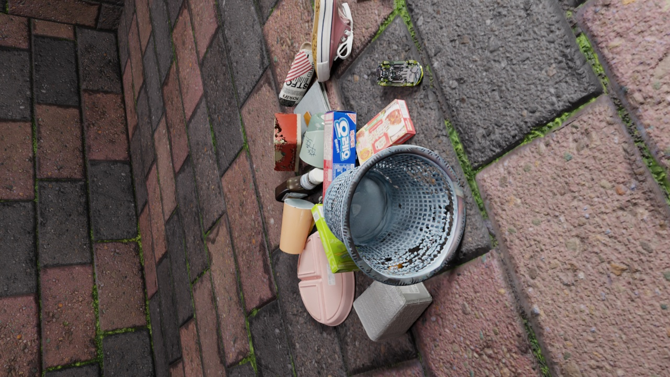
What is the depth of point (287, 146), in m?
1.135
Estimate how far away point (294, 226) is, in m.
1.131
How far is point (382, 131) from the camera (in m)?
0.953
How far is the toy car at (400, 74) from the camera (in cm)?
91.7
